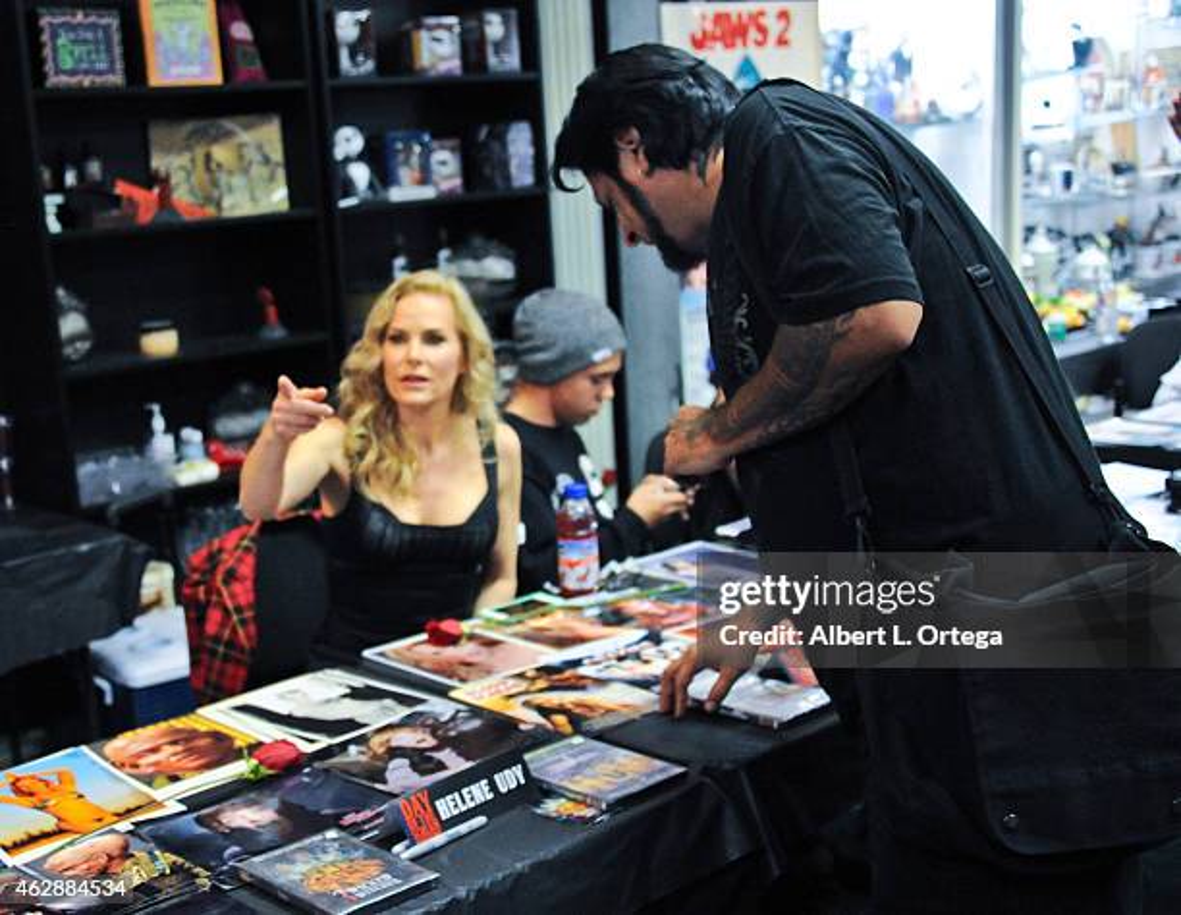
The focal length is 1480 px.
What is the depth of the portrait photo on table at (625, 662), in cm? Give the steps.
Opposite edges: (580, 674), (689, 639)
Physical span: about 18.4 cm
Span in pixels = sqrt((689 - 580)^2 + (674 - 639)^2) = 114 px
Distance = focal length * physical span / span in pixels = 1480 * 18.4 / 114 = 238.9 cm
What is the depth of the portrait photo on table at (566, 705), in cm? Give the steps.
Opposite edges: (451, 693), (657, 702)
Physical span: about 31.0 cm
Span in pixels = sqrt((657 - 451)^2 + (702 - 693)^2) = 206 px
Distance = focal length * physical span / span in pixels = 1480 * 31.0 / 206 = 222.7 cm
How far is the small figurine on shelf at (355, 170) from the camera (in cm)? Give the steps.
Opposite edges: (348, 124), (357, 204)
Physical span: about 24.6 cm
Span in pixels = sqrt((357 - 348)^2 + (204 - 124)^2) = 81 px
Distance = focal length * physical span / span in pixels = 1480 * 24.6 / 81 = 449.5 cm
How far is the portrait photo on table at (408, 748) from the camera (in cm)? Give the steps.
Opposite edges: (316, 762), (525, 735)
Physical span: about 28.6 cm
Span in pixels = sqrt((525 - 316)^2 + (762 - 735)^2) = 211 px
Distance = focal length * physical span / span in pixels = 1480 * 28.6 / 211 = 200.6 cm
